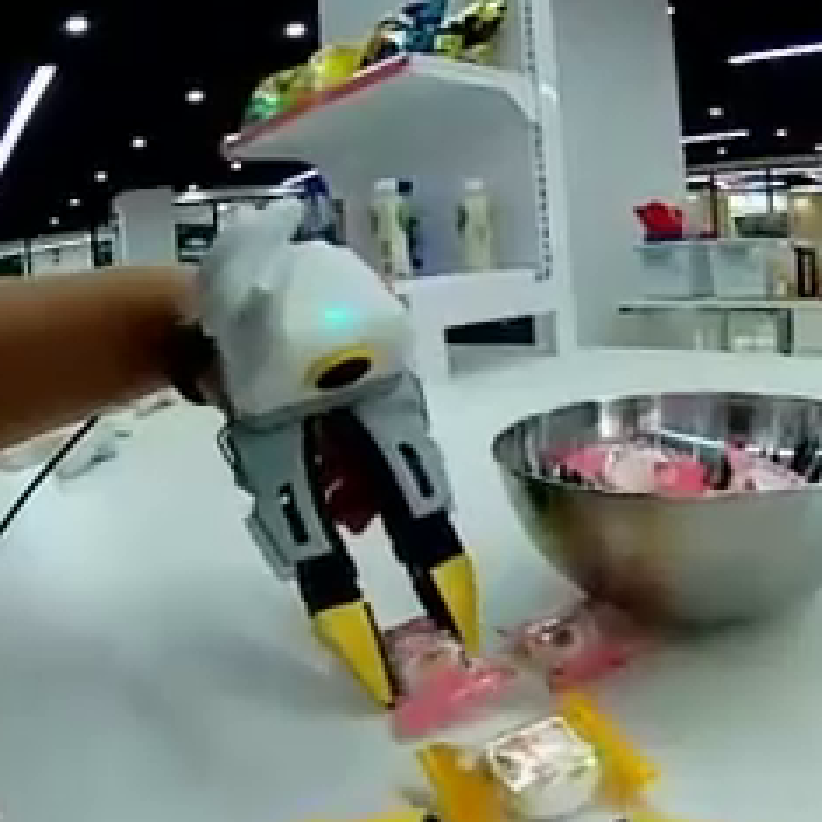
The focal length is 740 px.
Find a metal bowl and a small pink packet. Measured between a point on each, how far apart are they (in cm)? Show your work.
Metal bowl: pixel (722, 557), depth ≈ 27.5 cm
Small pink packet: pixel (442, 680), depth ≈ 29.6 cm
Difference across the image ≈ 12.2 cm
Depth difference = 29.6 − 27.5 = 2.1 cm
Total distance = √(difference across the image² + depth difference²) = √(12.2² + 2.1²) = 12.4 cm
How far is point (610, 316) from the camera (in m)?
3.185
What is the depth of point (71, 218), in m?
6.661
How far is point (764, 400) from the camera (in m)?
0.419
